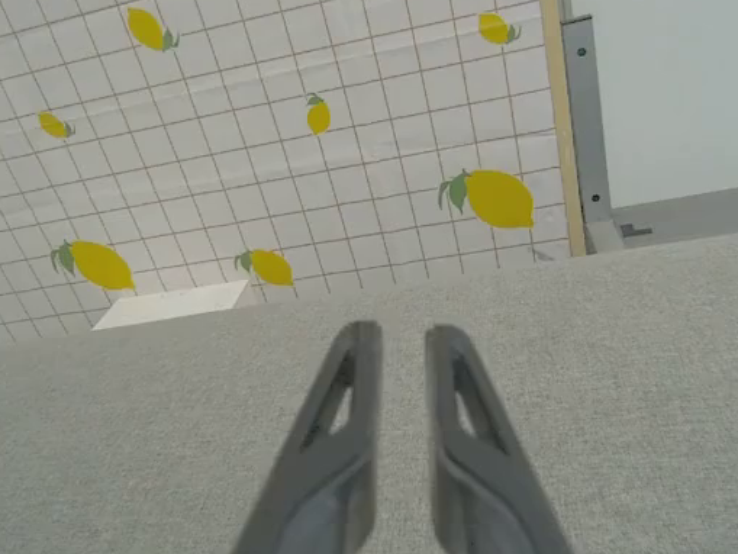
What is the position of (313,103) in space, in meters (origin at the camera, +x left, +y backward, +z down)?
(0.068, -0.905, -0.219)

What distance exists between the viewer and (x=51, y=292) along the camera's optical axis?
111.9 centimetres

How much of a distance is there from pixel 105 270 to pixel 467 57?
24.32 inches

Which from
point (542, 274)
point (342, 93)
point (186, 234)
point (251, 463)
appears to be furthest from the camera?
point (186, 234)

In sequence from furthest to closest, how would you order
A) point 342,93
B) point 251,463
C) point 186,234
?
point 186,234 → point 342,93 → point 251,463

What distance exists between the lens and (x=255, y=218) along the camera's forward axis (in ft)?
3.28

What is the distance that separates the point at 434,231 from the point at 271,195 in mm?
226

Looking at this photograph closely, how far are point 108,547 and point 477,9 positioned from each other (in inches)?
28.06

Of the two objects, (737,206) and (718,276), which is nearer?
(718,276)

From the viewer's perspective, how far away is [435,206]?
949mm

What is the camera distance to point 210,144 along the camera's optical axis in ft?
3.13

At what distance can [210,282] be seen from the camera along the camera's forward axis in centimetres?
106.5

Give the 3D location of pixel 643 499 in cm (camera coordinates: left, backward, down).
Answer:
(-9.7, -25.0, 7.8)

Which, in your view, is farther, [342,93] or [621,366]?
[342,93]

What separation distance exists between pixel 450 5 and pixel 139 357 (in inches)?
22.67

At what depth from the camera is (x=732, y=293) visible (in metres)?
0.35

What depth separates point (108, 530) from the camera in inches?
11.97

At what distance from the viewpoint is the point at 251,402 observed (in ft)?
1.20

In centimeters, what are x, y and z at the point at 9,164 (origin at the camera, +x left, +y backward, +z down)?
(50.6, -101.3, -15.9)

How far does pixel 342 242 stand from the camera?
3.273 ft

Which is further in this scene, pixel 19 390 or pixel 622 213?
pixel 622 213

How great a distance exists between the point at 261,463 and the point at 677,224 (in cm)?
94.6

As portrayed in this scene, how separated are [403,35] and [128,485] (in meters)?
0.66
